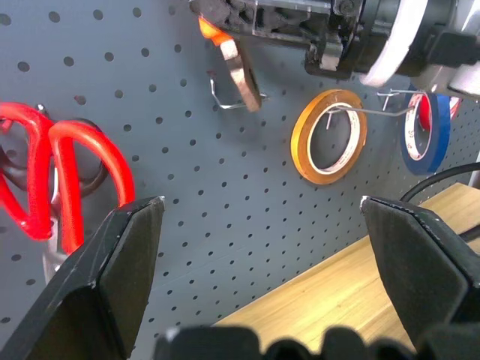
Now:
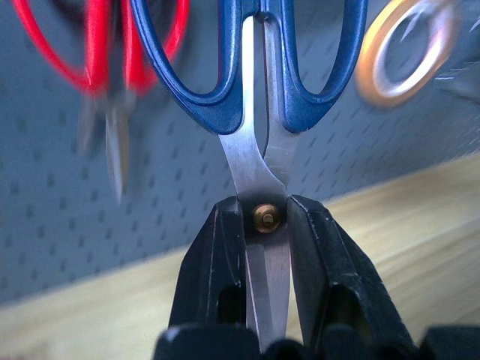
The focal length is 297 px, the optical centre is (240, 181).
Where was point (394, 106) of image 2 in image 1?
[336, 181]
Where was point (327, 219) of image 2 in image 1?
on the gripper
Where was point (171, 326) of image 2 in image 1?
on the gripper
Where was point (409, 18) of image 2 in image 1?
[327, 114]
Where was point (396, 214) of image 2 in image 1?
[363, 278]
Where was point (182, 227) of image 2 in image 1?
[153, 333]
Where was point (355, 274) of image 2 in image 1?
on the gripper
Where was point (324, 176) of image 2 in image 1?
[287, 254]
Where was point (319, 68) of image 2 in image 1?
[258, 165]
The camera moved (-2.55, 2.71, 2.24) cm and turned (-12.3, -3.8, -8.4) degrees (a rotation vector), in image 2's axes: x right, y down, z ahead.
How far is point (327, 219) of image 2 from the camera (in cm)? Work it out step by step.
In image 1: it moves with the camera, so can't triangulate
Depth by eye ≈ 8.2 cm
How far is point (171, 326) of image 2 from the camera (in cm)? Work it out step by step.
In image 1: it moves with the camera, so can't triangulate
Depth by eye ≈ 5.9 cm
